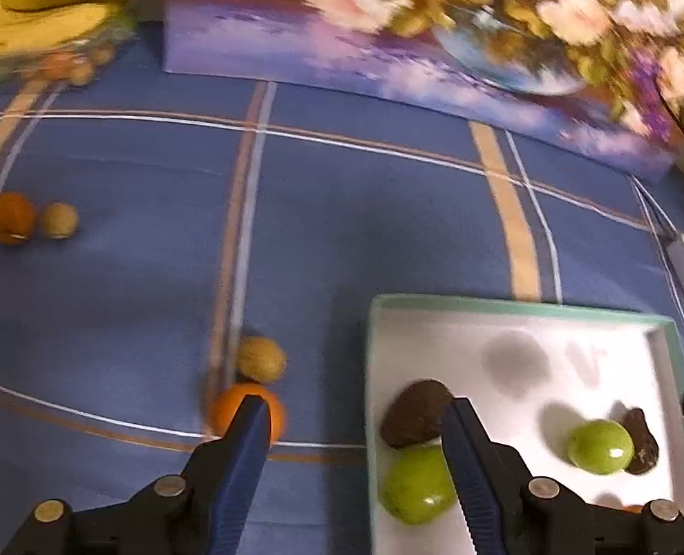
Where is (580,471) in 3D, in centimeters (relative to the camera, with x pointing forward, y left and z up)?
(24.2, -16.8, -13.5)

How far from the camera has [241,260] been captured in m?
0.258

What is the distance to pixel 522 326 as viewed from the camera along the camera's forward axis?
0.922ft

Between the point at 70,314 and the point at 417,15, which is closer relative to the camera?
the point at 70,314

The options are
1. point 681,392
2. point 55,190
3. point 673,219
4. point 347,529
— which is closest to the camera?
point 347,529

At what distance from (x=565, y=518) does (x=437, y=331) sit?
20.6 centimetres

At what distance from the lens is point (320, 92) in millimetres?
351

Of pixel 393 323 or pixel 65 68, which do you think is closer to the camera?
pixel 393 323

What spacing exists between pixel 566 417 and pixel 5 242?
403 millimetres

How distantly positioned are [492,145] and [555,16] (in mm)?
143

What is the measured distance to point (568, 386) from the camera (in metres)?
0.271

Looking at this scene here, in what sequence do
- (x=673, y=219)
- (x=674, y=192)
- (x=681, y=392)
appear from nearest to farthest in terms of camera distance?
(x=681, y=392), (x=673, y=219), (x=674, y=192)

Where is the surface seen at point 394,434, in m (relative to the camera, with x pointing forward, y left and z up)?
(0.213, -0.028, -0.083)

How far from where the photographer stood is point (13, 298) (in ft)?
0.686

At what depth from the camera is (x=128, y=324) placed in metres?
0.223

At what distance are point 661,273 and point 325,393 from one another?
38.6 cm

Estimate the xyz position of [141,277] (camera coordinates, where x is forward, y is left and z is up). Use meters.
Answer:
(0.238, 0.122, 0.001)

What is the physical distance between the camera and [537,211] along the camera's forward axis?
1.115 feet

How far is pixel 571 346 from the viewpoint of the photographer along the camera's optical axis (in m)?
0.288

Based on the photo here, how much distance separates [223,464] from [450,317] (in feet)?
0.669

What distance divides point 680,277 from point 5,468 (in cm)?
62.3

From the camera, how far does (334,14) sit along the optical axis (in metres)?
0.301
